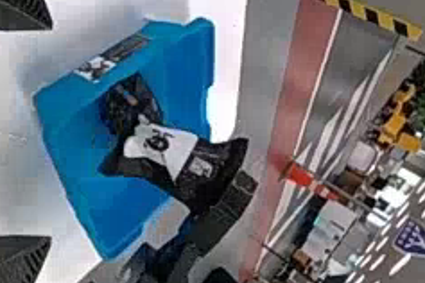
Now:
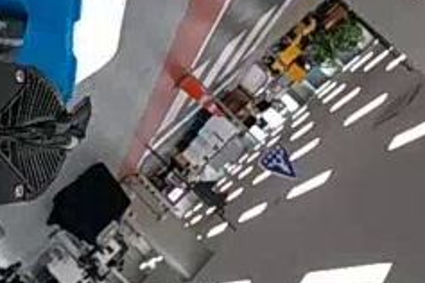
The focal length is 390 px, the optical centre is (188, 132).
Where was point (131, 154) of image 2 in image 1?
[248, 256]
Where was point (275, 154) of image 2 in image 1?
[410, 233]
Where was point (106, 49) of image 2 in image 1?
[226, 125]
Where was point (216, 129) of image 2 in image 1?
[332, 217]
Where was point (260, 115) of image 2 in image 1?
[379, 195]
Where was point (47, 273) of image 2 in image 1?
out of view
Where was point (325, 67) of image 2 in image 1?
out of view
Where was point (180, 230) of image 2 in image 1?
out of view
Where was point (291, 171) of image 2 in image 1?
out of view
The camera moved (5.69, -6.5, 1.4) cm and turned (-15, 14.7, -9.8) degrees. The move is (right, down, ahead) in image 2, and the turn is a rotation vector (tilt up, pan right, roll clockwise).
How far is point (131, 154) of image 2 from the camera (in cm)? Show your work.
In image 1: (248, 256)
Lens distortion: small
Without the rotation = (248, 256) rotated by (15, -14.7, 9.8) degrees = (134, 149)
Shift in y = 149 - 154 = -5 px, too small to triangulate
Depth by eye: about 653.5 cm
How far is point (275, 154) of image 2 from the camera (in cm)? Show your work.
In image 1: (410, 233)
Lens distortion: small
Without the rotation = (410, 233) rotated by (15, -14.7, 9.8) degrees = (277, 148)
Shift in y = 148 - 154 = -6 px, too small to triangulate
Depth by eye: about 498.9 cm
